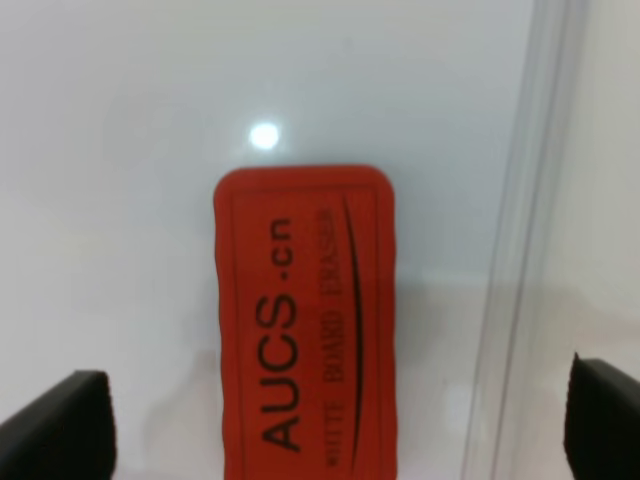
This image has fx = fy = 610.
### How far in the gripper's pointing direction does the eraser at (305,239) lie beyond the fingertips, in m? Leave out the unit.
0.089

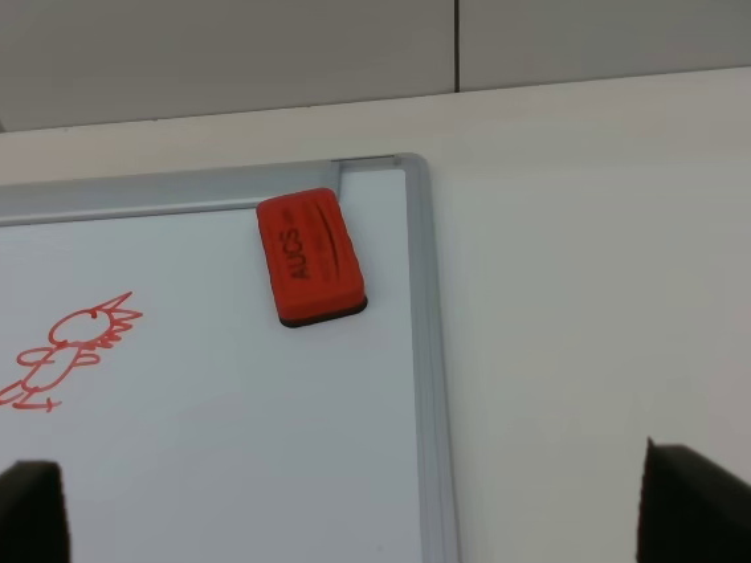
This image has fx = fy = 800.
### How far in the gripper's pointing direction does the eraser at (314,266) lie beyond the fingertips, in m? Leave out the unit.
0.377

